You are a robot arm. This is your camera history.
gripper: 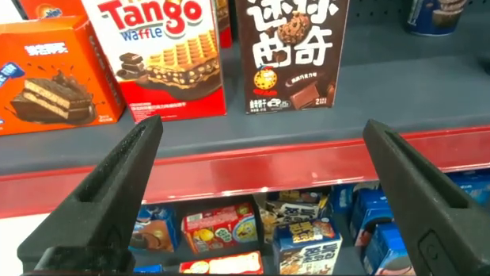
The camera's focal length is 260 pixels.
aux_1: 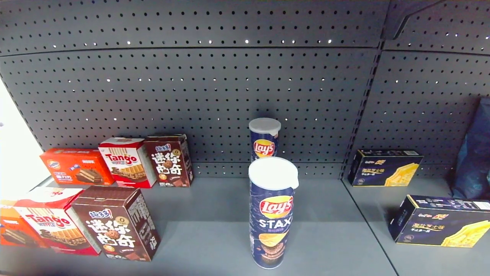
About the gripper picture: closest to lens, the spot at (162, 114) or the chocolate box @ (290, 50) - The chocolate box @ (290, 50)
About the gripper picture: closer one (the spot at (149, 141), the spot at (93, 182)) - The spot at (93, 182)
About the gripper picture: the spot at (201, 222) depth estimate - 570 mm
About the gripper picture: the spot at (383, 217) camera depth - 514 mm
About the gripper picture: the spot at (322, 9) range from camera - 204 mm
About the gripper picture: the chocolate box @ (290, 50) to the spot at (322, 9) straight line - 39 mm
